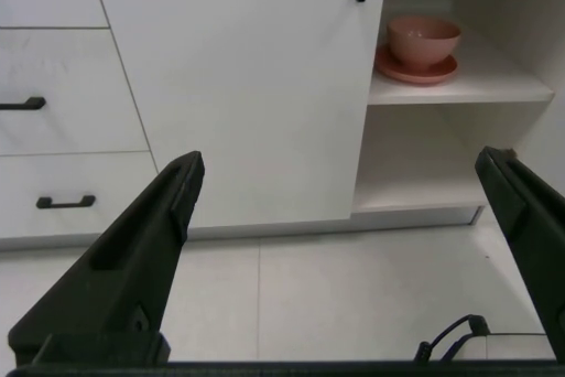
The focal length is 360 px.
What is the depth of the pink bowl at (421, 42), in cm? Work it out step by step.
Physical span ~ 12.6 cm
Edges: (389, 42), (457, 42)
Span in the image = 457 - 389 = 68 px
Depth = focal length * physical span / span in the image = 360 * 12.6 / 68 = 66.7 cm
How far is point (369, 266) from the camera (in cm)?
84.3
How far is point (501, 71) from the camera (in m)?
0.731
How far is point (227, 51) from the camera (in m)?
0.539
